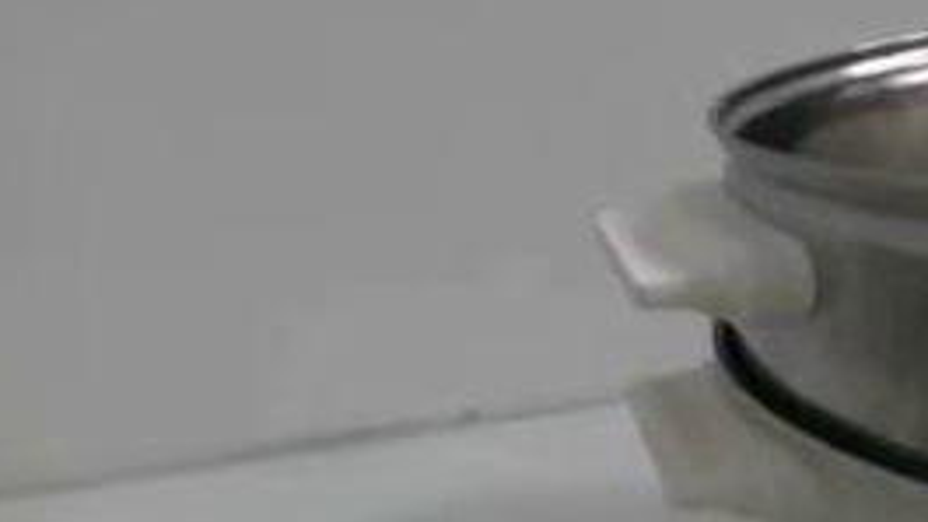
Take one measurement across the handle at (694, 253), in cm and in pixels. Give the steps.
Real span ≈ 5.5 cm
Endpoints: (607, 253), (807, 253)
Span in pixels = 807 - 607 = 200 px
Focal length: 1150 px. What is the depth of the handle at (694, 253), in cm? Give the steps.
Distance from the camera = focal length · real span / span in pixels = 1150 · 5.5 / 200 = 31.6 cm
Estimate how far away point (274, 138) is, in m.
0.650
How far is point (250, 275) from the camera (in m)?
0.673
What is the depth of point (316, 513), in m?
0.621
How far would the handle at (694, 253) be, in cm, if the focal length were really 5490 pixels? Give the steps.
Distance from the camera = focal length · real span / span in pixels = 5490 · 5.5 / 200 = 151.0 cm
